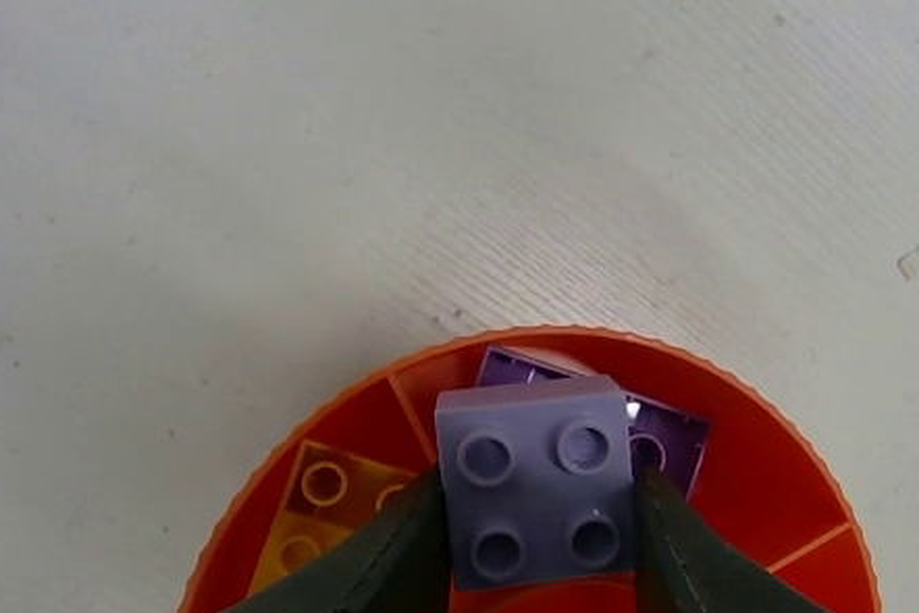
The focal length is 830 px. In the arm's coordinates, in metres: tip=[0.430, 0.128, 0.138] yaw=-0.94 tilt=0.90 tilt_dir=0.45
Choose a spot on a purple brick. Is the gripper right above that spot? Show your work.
Purple brick: at (535, 454)
Spot straight below the gripper: (545, 488)
Error right in the picture ≈ -0.004 m
Error up in the picture ≈ 0.008 m
Picture right, in the arm's axes = (cos(yaw), sin(yaw)) = (cos(-0.94), sin(-0.94)) = (0.590, -0.808)
Picture up, in the arm's axes = (-sin(yaw), cos(yaw)) = (0.808, 0.590)
Move = error right * picture right + error up * picture up = -0.004 * (0.590, -0.808) + 0.008 * (0.808, 0.590) = (0.004, 0.008) m
Target = tip + move = (0.430, 0.128) + (0.004, 0.008) = (0.434, 0.136) m
Distance to move = sqrt(0.004^2 + 0.008^2) = 0.009 m
Lined up (within 0.02 m)? 0.009 < 0.02, so yes
